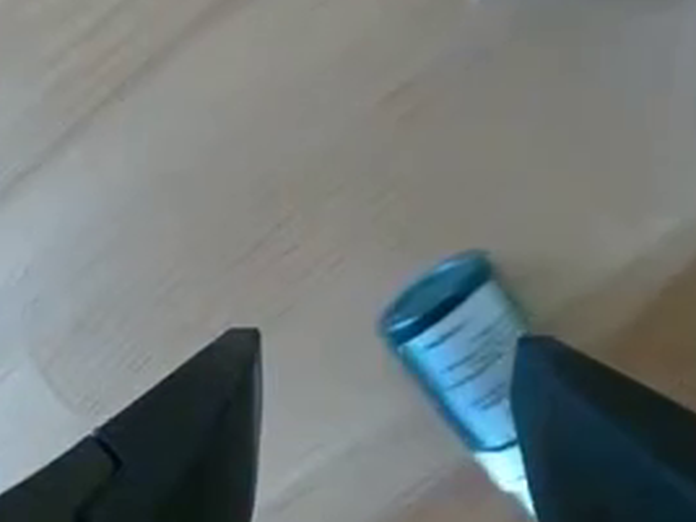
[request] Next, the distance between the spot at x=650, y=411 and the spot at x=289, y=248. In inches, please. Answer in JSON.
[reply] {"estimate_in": 2.4}
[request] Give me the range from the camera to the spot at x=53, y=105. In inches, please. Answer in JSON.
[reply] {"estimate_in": 5.0}
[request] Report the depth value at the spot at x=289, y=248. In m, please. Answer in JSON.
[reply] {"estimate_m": 0.129}
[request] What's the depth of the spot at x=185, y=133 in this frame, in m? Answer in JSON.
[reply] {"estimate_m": 0.126}
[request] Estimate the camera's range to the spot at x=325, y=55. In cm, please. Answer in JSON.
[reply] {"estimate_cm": 12.3}
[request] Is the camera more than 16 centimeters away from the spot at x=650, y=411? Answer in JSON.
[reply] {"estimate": false}
